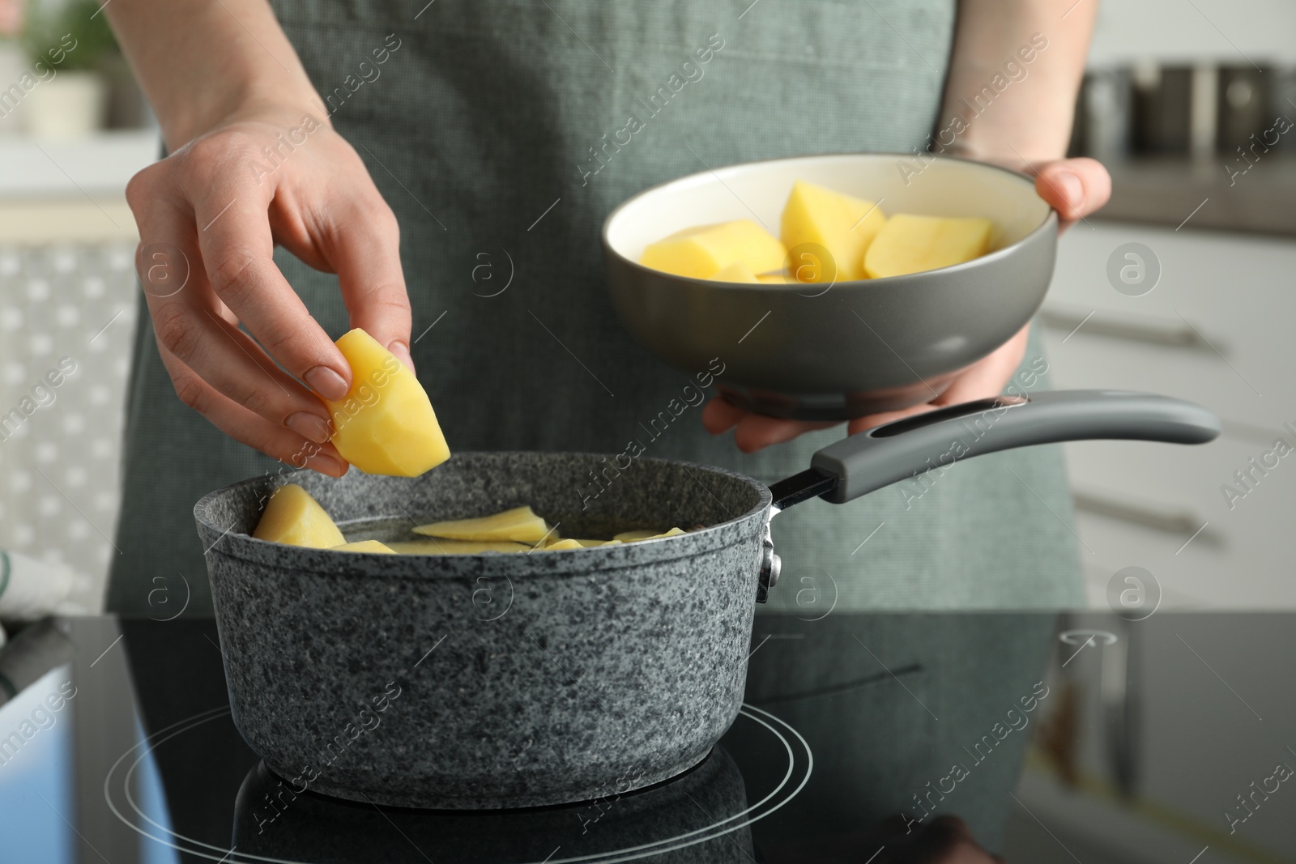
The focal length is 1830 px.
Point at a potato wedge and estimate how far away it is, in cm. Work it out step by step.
Position in the image: (492, 527)
Edges: (414, 530), (548, 525)
Span in pixels = sqrt((548 - 414)^2 + (530 - 525)^2) = 134 px
Physical span: about 4.7 cm
Distance from the camera = focal length * physical span / span in pixels = 1830 * 4.7 / 134 = 64.2 cm
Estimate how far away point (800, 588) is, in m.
0.894
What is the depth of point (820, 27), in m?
0.879
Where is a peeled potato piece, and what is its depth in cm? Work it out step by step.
Position in the image: (384, 414)
Edges: (347, 333), (412, 475)
Span in pixels = sqrt((412 - 347)^2 + (475 - 333)^2) = 156 px
Physical span: about 5.1 cm
Distance from the camera = focal length * physical span / span in pixels = 1830 * 5.1 / 156 = 59.8 cm
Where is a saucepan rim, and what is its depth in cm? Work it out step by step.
Position in the image: (496, 559)
Edges: (205, 544), (765, 521)
Span in pixels = sqrt((765 - 205)^2 + (544 - 521)^2) = 560 px
Physical span: about 16.3 cm
Distance from the camera = focal length * physical span / span in pixels = 1830 * 16.3 / 560 = 53.3 cm
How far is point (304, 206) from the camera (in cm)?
66.7
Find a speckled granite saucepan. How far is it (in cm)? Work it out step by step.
Position in the image: (552, 617)
Edges: (233, 702), (1213, 423)
Span in pixels = sqrt((1213 - 233)^2 + (702 - 423)^2) = 1019 px
Physical span: about 30.6 cm
Distance from the camera = focal length * physical span / span in pixels = 1830 * 30.6 / 1019 = 55.0 cm
